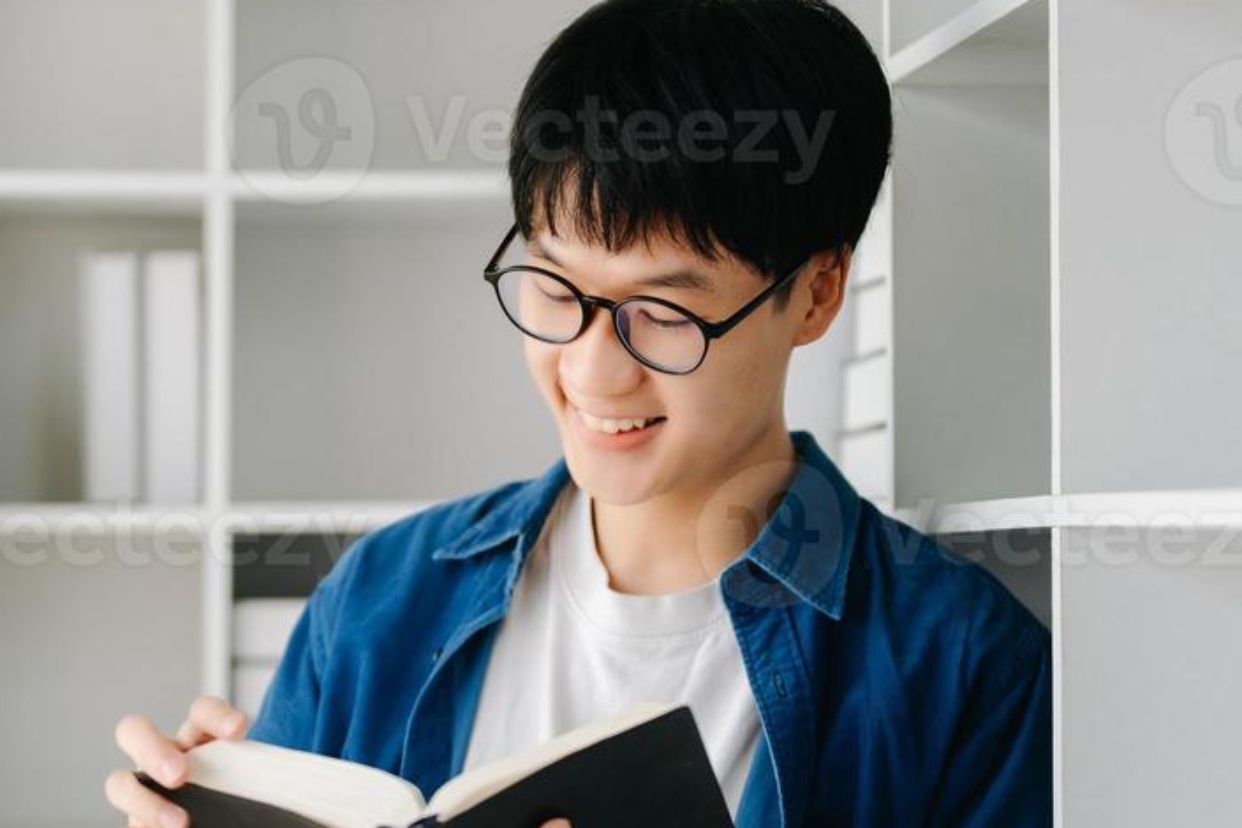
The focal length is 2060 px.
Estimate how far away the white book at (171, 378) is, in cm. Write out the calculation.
Edge pixels: (173, 251), (171, 505)
True size ≈ 27.6 cm
Size in the image = sqrt((173 - 171)^2 + (505 - 251)^2) = 254 px
Distance = focal length * true size / size in the image = 2060 * 27.6 / 254 = 223.8 cm
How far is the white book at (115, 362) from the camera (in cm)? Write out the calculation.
Edge pixels: (112, 251), (110, 504)
True size ≈ 27.5 cm
Size in the image = sqrt((112 - 110)^2 + (504 - 251)^2) = 253 px
Distance = focal length * true size / size in the image = 2060 * 27.5 / 253 = 223.9 cm
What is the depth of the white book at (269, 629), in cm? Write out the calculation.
Edge pixels: (231, 607), (306, 607)
True size ≈ 8.1 cm
Size in the image = 306 - 231 = 75 px
Distance = focal length * true size / size in the image = 2060 * 8.1 / 75 = 222.5 cm
